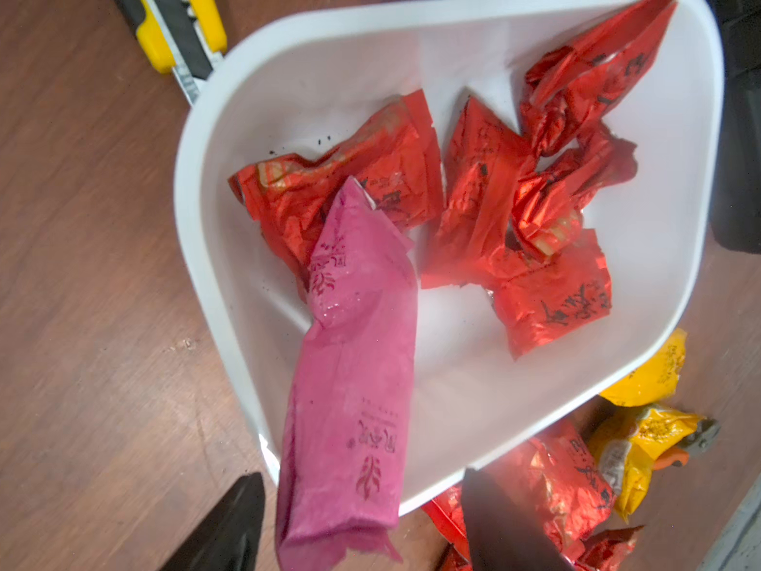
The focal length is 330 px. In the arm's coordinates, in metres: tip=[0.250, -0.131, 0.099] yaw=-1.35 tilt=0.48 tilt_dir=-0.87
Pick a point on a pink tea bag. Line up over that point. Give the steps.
Pink tea bag: pixel (345, 440)
Where the gripper would land: (367, 480)
Error right in the image: about -0.006 m
Error up in the image: about 0.014 m
Image right, in the arm's axes = (cos(yaw), sin(yaw)) = (cos(-1.35), sin(-1.35)) = (0.219, -0.976)
Image up, in the arm's axes = (-sin(yaw), cos(yaw)) = (0.976, 0.219)
Move = error right * image right + error up * image up = -0.006 * (0.219, -0.976) + 0.014 * (0.976, 0.219) = (0.012, 0.009) m
New position = tip + move = (0.250, -0.131) + (0.012, 0.009) = (0.262, -0.122) m
Length of the move = sqrt(0.012^2 + 0.009^2) = 0.015 m
Lined up already (within 0.02 m)? 0.015 < 0.02, so yes
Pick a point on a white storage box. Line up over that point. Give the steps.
White storage box: pixel (374, 49)
Where the gripper would land: (367, 480)
Error right in the image: about 0.018 m
Error up in the image: about 0.117 m
Image right, in the arm's axes = (cos(yaw), sin(yaw)) = (cos(-1.35), sin(-1.35)) = (0.219, -0.976)
Image up, in the arm's axes = (-sin(yaw), cos(yaw)) = (0.976, 0.219)
Move = error right * image right + error up * image up = 0.018 * (0.219, -0.976) + 0.117 * (0.976, 0.219) = (0.118, 0.008) m
New position = tip + move = (0.250, -0.131) + (0.118, 0.008) = (0.368, -0.123) m
Length of the move = sqrt(0.118^2 + 0.008^2) = 0.118 m
Lined up already (within 0.02 m)? 0.118 >= 0.02, so no
